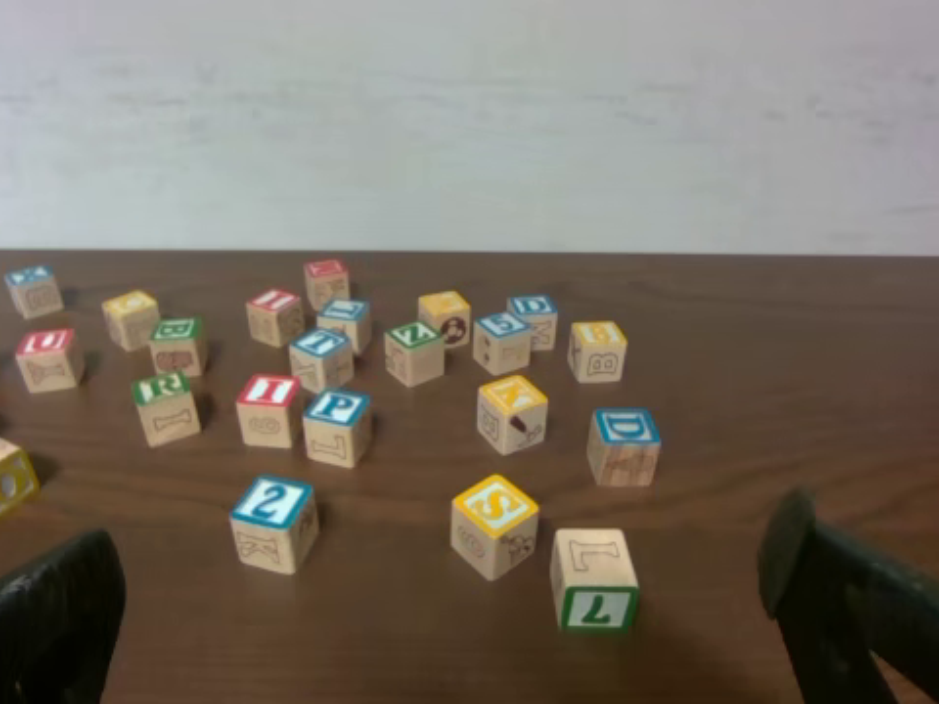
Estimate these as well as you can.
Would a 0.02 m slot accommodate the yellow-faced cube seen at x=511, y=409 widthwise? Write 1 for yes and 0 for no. 0
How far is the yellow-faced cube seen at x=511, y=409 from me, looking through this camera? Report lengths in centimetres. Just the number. 34.7
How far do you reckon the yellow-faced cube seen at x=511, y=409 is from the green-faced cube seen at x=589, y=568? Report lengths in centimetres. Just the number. 10.8
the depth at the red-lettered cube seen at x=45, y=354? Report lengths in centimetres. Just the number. 40.2
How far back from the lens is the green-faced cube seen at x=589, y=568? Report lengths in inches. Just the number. 10.1
